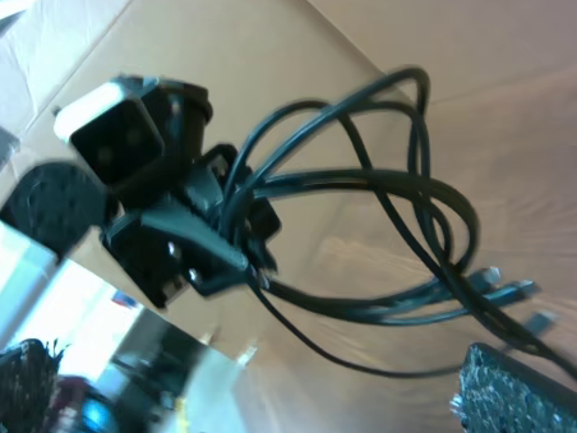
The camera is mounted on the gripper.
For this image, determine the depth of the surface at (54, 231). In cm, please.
29.2 cm
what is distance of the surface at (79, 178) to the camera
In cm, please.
29.1 cm
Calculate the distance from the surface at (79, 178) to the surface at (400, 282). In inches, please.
21.0 in
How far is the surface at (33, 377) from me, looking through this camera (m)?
0.083 m
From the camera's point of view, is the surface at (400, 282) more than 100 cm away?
No
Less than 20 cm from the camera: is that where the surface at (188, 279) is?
No
